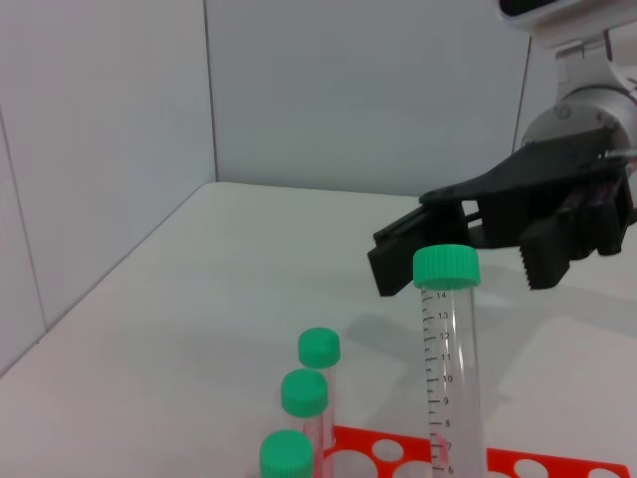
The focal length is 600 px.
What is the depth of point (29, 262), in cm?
46.7
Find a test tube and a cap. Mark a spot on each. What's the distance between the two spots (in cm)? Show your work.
Test tube: at (304, 387), depth ≈ 26.5 cm
Cap: at (319, 344), depth ≈ 29.3 cm
Difference across the image ≈ 1.6 cm
Depth difference = 29.3 - 26.5 = 2.8 cm
Straight-line distance = √(difference across the image² + depth difference²) = √(1.6² + 2.8²) = 3.2 cm
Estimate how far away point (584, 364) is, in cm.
47.2
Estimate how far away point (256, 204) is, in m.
0.74
